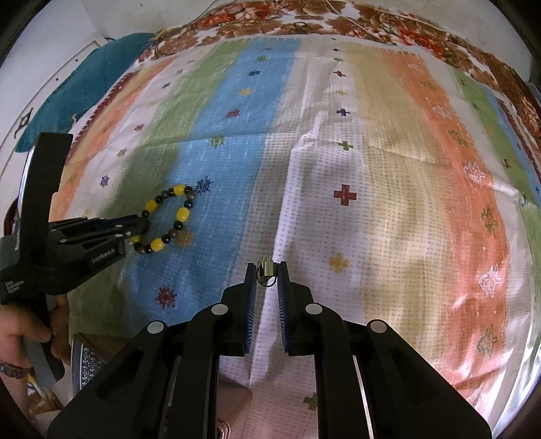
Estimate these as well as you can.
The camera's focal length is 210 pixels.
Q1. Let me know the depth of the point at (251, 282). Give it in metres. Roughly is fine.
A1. Around 0.10 metres.

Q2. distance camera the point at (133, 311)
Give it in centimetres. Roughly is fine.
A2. About 16 centimetres.

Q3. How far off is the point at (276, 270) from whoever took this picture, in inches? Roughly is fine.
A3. It's about 5 inches away.

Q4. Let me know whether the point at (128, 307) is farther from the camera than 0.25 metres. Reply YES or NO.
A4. NO.

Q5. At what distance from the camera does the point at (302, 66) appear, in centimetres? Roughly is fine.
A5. I'd say 28 centimetres.

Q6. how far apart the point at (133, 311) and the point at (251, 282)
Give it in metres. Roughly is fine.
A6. Around 0.15 metres, point to point.

